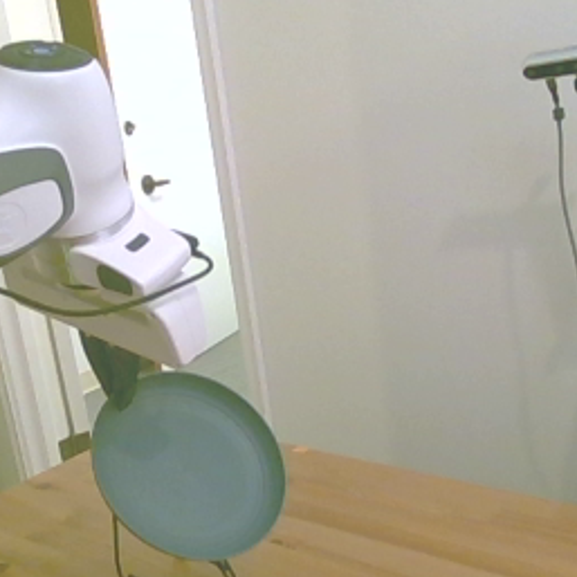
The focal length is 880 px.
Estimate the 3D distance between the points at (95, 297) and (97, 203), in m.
0.103
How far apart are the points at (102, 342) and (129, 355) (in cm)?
2.7
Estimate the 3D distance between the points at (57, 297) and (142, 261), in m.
0.124
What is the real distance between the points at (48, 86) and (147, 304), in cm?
17.8
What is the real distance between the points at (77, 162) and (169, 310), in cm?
13.4
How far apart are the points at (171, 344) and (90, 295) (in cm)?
8.8
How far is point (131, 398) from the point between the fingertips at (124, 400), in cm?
1.2
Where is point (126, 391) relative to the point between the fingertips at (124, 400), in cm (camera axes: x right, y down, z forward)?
0.7, -1.1, -2.4
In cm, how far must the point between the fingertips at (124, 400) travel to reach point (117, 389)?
3.2
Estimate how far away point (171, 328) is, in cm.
69.2
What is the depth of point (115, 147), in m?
0.649
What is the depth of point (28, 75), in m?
0.588
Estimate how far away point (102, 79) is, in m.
0.625
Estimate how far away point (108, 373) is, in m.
0.807
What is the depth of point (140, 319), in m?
0.716
